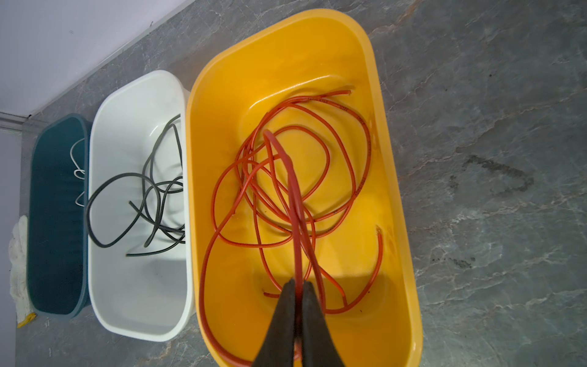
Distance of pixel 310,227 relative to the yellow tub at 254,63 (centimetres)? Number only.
15.0
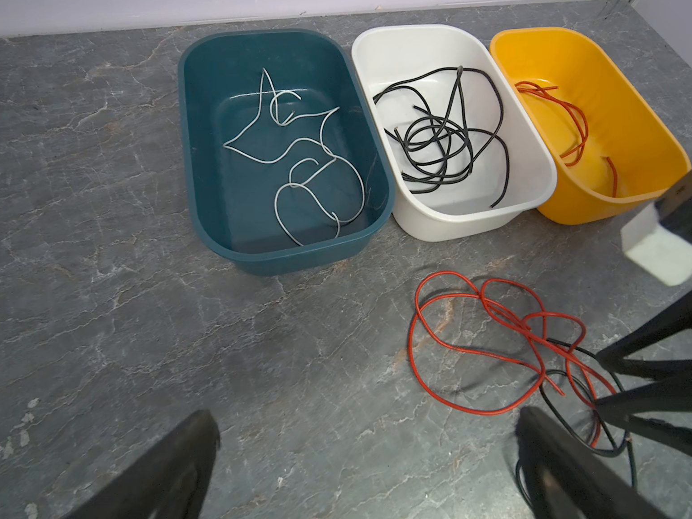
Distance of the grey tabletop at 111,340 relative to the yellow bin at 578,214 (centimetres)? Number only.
45.1
